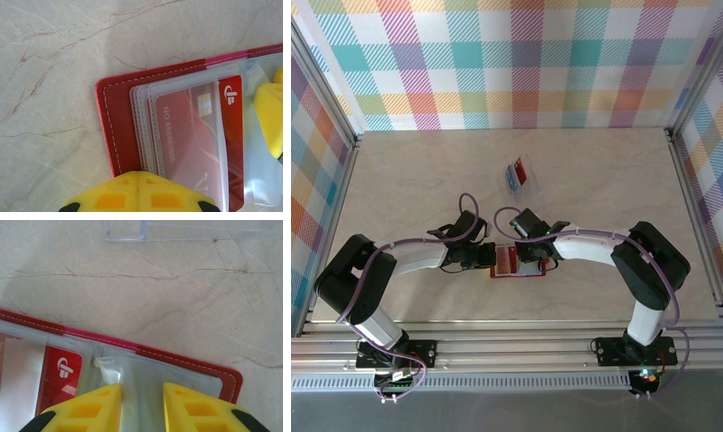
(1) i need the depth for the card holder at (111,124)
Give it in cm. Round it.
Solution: 8 centimeters.
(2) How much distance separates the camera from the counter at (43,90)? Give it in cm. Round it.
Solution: 7 centimeters.
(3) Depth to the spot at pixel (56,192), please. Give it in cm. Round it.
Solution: 8 centimeters.
